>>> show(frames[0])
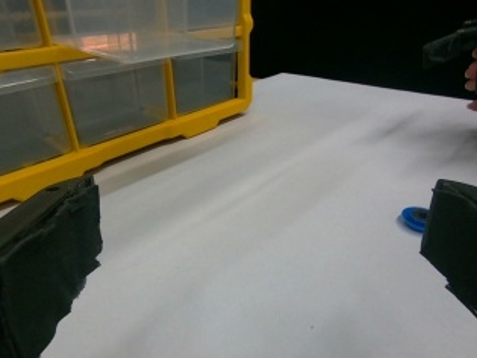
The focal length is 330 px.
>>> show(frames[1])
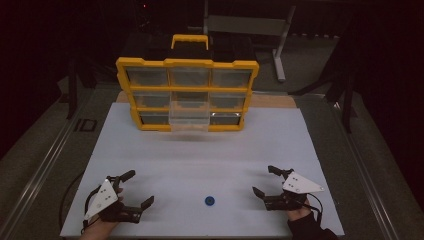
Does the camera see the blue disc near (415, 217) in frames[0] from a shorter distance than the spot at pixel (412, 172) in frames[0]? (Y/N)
Y
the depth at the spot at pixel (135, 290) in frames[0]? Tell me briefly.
It's 19.7cm away.
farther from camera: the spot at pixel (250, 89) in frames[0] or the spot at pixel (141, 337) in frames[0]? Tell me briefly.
The spot at pixel (250, 89) in frames[0] is farther.
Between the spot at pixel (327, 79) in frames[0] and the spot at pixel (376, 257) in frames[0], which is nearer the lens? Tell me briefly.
That would be the spot at pixel (376, 257) in frames[0].
